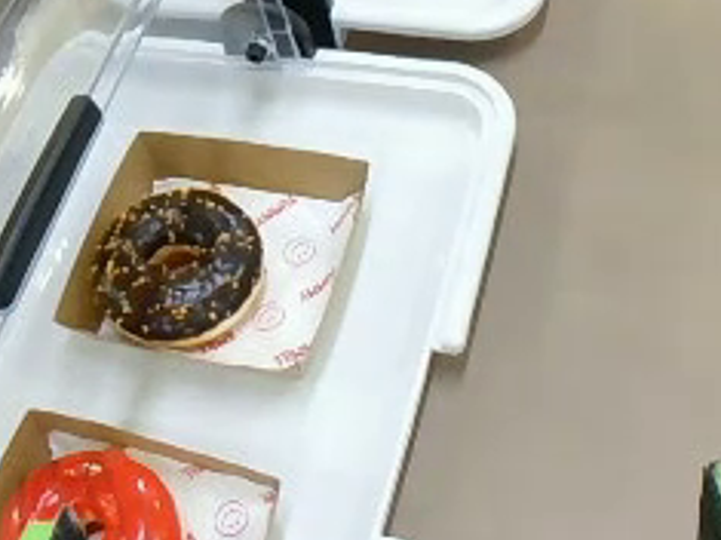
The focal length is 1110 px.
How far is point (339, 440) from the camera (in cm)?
53.4
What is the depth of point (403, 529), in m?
0.509
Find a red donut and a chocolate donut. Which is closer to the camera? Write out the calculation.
Red donut: at (124, 504), depth: about 50.5 cm
Chocolate donut: at (179, 265), depth: about 58.7 cm
Comparison: 50.5 < 58.7
Answer: red donut
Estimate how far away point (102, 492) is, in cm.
51.0
